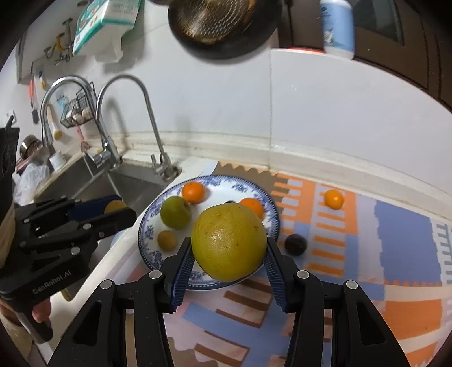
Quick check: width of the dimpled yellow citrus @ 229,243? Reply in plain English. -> The estimated width of the dimpled yellow citrus @ 229,243 is 44 mm.
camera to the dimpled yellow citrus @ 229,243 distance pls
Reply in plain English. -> The dimpled yellow citrus @ 229,243 lies at roughly 85 mm from the camera.
